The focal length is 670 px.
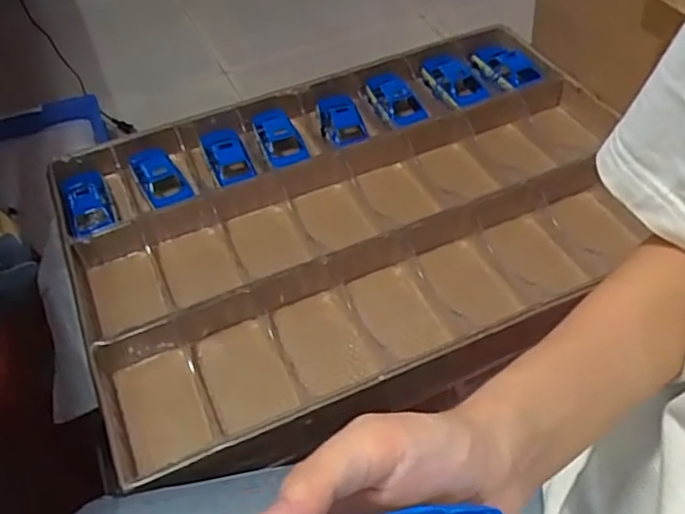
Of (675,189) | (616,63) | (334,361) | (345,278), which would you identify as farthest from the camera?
(616,63)

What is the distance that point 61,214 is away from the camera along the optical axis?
30.18 inches

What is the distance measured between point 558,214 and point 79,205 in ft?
1.810

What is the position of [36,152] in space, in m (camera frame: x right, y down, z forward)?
(-0.648, -0.221, 1.427)

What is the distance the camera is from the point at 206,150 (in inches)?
32.52

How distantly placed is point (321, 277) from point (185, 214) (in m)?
0.178

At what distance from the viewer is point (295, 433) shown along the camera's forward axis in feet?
1.836

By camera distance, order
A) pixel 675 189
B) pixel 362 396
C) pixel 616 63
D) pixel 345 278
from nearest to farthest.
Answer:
1. pixel 675 189
2. pixel 362 396
3. pixel 345 278
4. pixel 616 63

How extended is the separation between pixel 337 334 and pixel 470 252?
181mm

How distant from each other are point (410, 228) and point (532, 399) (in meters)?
0.441

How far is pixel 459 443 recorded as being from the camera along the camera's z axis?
0.225 m

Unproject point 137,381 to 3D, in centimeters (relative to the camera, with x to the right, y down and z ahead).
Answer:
(-19.7, 11.9, 64.7)

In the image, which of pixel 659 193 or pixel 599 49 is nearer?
pixel 659 193

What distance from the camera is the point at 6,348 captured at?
0.696m

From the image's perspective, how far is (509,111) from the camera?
87.1 cm

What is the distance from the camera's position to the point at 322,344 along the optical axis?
65.2 centimetres

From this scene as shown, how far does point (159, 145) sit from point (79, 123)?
2.323ft

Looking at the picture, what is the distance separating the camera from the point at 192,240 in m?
0.766

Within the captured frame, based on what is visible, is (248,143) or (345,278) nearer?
(345,278)

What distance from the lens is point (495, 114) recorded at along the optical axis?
865 mm

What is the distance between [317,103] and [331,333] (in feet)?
1.157

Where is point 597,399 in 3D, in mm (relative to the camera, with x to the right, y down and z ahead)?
(109, 61, 289)
